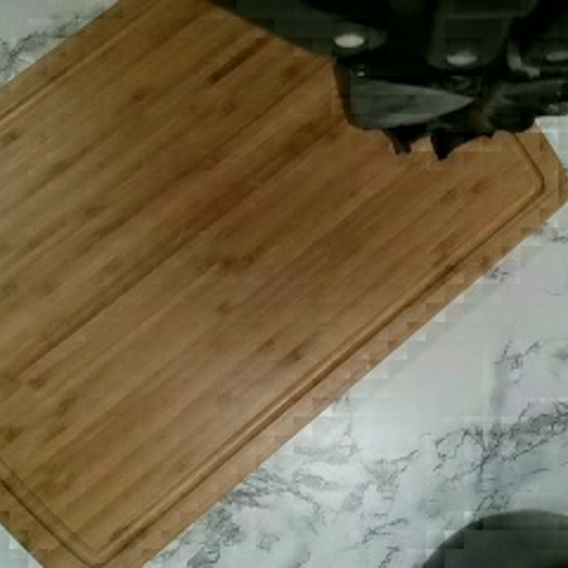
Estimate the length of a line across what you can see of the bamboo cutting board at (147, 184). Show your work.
True span ≈ 29.1 cm
Edge pixels: (41, 60), (332, 400)
Apparent span = √((332 − 41)² + (400 − 60)²) = 448 px
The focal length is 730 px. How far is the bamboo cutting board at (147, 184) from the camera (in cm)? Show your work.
Depth = focal length × true span / apparent span = 730 × 29.1 / 448 = 47.4 cm
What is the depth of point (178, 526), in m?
0.44
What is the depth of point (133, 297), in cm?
45.6
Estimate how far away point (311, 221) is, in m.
0.47
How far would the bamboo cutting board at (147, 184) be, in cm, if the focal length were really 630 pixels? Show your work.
Depth = focal length × true span / apparent span = 630 × 29.1 / 448 = 40.9 cm
